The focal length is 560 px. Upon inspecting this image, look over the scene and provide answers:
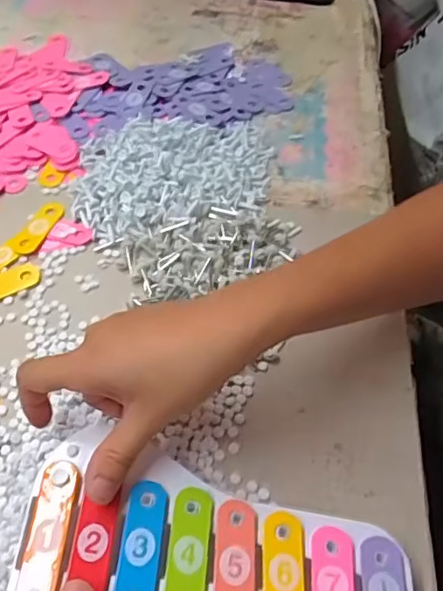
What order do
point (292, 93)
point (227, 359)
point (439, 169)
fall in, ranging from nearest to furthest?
point (227, 359) → point (292, 93) → point (439, 169)

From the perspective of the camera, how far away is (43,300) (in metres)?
0.460

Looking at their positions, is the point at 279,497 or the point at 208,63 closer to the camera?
the point at 279,497

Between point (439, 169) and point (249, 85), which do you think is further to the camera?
point (439, 169)

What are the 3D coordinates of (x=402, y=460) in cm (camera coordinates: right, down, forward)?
(12.7, 11.5, 40.6)

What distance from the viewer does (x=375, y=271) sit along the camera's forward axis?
340mm

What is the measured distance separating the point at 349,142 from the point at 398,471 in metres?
0.323

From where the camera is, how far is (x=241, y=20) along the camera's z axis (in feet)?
2.244

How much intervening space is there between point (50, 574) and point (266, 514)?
0.132m

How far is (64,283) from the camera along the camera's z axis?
0.471m

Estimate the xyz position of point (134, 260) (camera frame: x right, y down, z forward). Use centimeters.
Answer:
(-7.6, -3.0, 47.9)

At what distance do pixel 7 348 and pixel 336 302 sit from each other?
0.262 metres

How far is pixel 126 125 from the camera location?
0.543m

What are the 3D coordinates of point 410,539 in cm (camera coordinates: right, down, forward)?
(12.2, 15.8, 37.8)

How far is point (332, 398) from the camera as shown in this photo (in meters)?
0.428

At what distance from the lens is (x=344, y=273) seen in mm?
336

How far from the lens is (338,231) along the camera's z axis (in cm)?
51.5

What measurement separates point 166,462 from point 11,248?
0.246 meters

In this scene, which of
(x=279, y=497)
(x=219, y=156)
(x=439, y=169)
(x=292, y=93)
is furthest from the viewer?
(x=439, y=169)

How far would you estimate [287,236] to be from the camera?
19.83 inches

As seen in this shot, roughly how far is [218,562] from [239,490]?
0.062 metres

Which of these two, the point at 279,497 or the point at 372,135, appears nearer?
the point at 279,497

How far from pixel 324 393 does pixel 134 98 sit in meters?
0.360
